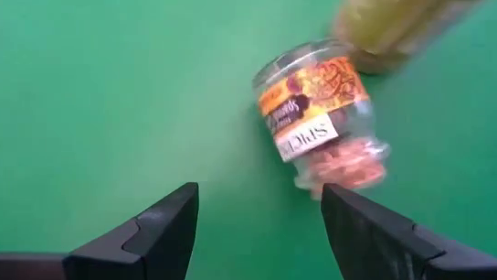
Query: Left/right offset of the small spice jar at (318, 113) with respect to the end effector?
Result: right 2.3 cm
